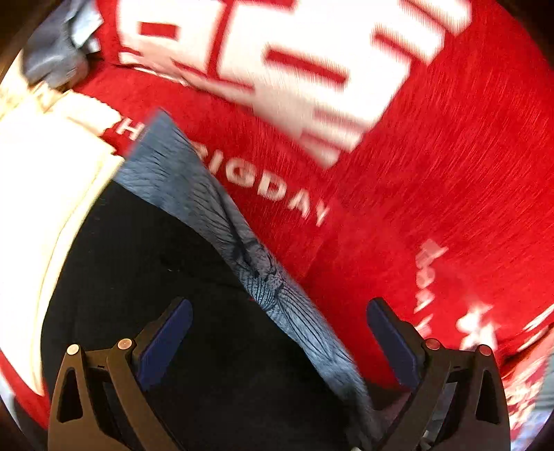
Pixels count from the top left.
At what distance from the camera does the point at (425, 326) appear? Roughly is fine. Approximately 0.23 m.
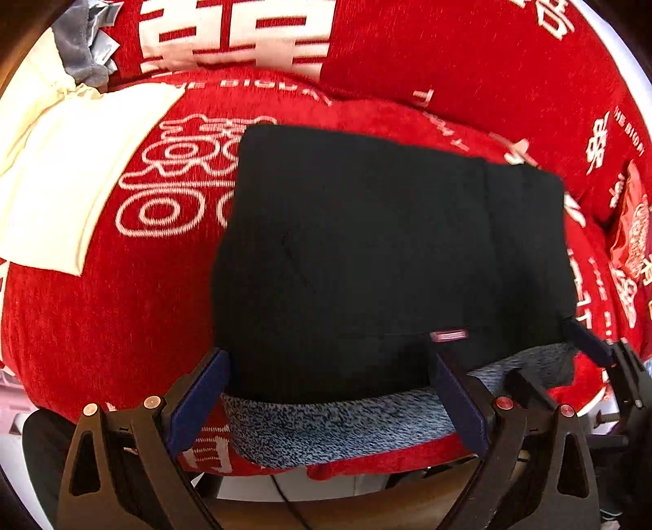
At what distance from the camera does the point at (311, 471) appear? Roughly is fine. Approximately 0.18 m.
